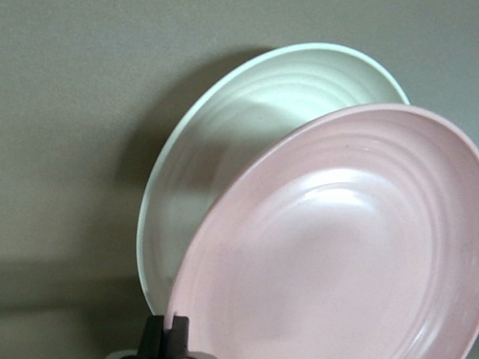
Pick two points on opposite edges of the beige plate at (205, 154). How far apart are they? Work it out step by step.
True span ≈ 15.3 cm
Opposite edges: (136, 243), (360, 52)
Span in the image = √((360 - 136)² + (243 - 52)²) = 294 px
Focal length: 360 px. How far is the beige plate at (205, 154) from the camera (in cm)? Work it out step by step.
Depth = focal length × true span / span in the image = 360 × 15.3 / 294 = 18.7 cm
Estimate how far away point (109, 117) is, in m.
0.173
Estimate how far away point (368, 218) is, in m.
0.186
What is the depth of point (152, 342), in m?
0.136
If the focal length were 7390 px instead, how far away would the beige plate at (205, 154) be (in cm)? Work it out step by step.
Depth = focal length × true span / span in the image = 7390 × 15.3 / 294 = 384.6 cm
